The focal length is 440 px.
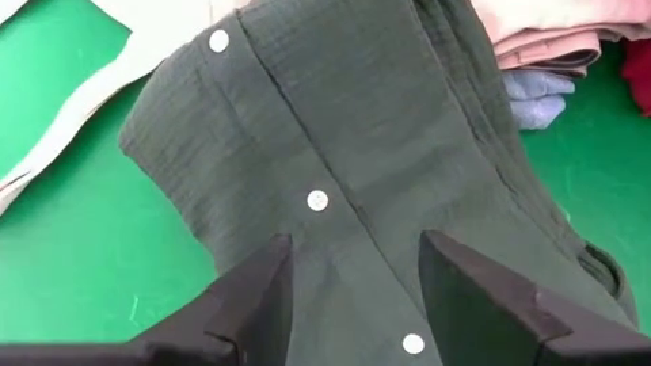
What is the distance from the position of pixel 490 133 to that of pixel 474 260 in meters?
0.195

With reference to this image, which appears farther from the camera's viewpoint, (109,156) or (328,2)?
(109,156)

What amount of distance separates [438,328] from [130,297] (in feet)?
0.842

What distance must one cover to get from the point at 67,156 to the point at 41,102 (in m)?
0.049

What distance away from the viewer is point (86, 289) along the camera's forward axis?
0.293 metres

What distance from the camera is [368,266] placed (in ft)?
0.818

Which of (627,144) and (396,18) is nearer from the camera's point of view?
(396,18)

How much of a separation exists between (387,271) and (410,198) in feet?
0.142

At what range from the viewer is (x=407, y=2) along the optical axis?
0.759 feet

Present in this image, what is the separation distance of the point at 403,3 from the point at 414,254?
0.136 meters

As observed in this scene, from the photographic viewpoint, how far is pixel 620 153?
321 mm

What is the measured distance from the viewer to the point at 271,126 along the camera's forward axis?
235 mm

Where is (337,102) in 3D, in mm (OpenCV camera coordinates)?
(6, -44, 239)

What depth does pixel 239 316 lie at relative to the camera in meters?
0.064

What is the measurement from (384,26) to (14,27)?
297 mm

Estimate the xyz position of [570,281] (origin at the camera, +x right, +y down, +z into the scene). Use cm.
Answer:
(13.4, 5.4, 24.4)

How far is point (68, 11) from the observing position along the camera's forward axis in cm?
33.8

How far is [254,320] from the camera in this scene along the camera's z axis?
2.51 inches

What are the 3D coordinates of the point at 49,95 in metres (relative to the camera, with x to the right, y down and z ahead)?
(-0.208, -0.066, 0.322)

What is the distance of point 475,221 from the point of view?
0.254 meters
